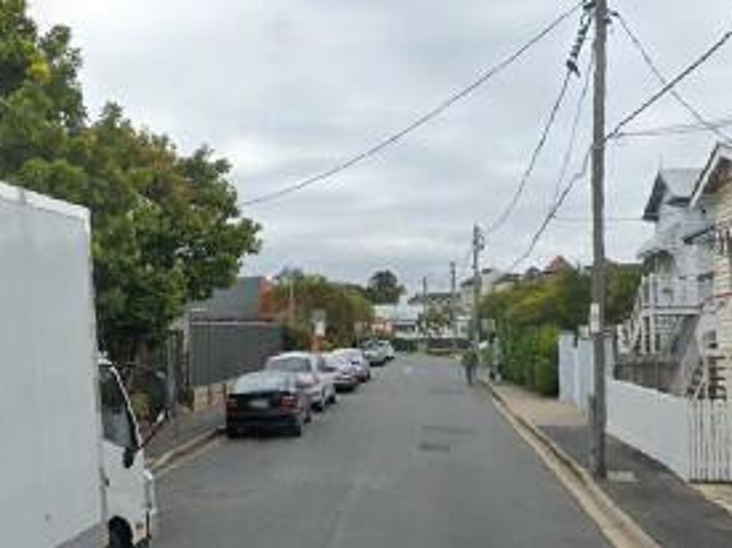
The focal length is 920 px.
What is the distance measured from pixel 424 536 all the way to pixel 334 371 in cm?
2359

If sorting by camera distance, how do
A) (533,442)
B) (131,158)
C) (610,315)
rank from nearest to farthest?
1. (131,158)
2. (533,442)
3. (610,315)

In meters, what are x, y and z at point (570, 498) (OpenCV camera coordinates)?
(2.83, 3.16, 13.06)

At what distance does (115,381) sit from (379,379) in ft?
136

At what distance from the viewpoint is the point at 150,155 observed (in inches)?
810

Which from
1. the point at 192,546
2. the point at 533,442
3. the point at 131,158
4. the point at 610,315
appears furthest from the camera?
the point at 610,315

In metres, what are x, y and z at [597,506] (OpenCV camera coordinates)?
(3.04, 3.10, 12.41)

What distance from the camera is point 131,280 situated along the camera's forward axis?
49.6ft

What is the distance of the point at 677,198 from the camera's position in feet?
117

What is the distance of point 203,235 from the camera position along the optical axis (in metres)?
19.0

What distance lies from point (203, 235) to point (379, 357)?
50702 millimetres

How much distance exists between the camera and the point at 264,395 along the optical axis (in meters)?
19.9

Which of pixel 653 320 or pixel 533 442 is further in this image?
pixel 653 320

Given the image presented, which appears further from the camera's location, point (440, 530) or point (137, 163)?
point (137, 163)

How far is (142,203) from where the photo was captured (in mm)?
15725

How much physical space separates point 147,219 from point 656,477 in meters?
9.32

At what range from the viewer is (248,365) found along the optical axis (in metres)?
34.1

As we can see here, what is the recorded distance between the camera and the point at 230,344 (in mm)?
31282

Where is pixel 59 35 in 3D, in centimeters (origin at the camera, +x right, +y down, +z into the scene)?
(-426, -329, 1258)

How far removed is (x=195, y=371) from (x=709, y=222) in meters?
14.9

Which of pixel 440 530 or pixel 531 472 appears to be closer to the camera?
pixel 440 530

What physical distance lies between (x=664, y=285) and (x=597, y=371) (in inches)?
839

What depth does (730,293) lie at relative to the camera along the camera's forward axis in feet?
62.7
